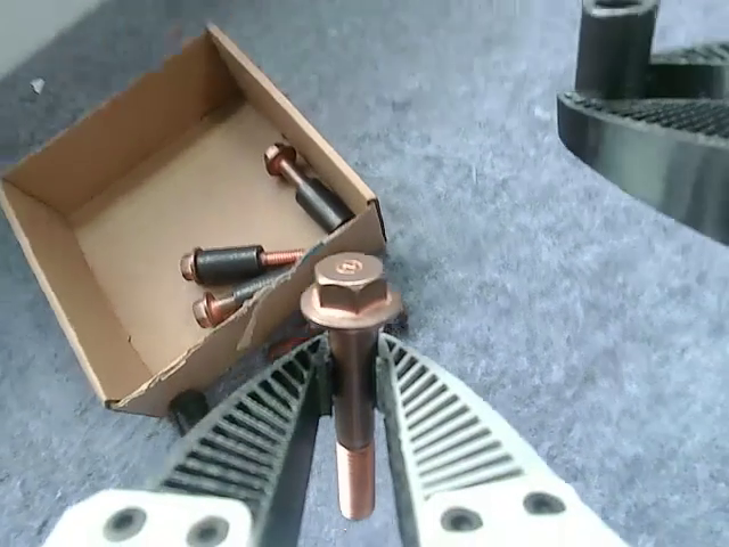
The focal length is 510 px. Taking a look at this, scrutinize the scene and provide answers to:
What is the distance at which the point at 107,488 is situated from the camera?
0.859ft

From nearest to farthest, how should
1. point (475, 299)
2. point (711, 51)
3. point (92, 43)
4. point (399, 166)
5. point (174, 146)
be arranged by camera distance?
point (711, 51)
point (475, 299)
point (399, 166)
point (174, 146)
point (92, 43)

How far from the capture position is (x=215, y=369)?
0.859 ft

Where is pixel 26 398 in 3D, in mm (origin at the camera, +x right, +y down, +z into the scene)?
(-189, 70, 289)

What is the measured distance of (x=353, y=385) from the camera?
4.58 inches

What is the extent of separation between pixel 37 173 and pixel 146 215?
0.061 metres

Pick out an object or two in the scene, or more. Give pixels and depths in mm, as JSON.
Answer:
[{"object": "copper bolt", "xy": [347, 389], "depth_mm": 117}, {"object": "cardboard box", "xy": [68, 296], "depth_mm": 258}]

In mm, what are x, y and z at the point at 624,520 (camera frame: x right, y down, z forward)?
(112, 105, 221)

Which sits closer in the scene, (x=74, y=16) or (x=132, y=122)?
(x=132, y=122)

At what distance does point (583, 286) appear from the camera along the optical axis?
26.0cm

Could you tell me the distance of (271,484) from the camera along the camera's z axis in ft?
0.264

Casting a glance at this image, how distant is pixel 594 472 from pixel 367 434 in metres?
0.152

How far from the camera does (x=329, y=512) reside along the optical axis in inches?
9.51

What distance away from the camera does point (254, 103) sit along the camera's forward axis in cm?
32.3

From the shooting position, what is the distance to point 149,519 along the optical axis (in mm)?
69

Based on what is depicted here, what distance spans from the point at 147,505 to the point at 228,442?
0.058 ft

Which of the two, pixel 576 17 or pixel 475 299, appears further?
pixel 576 17

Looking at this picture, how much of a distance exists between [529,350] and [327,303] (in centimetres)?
17.8
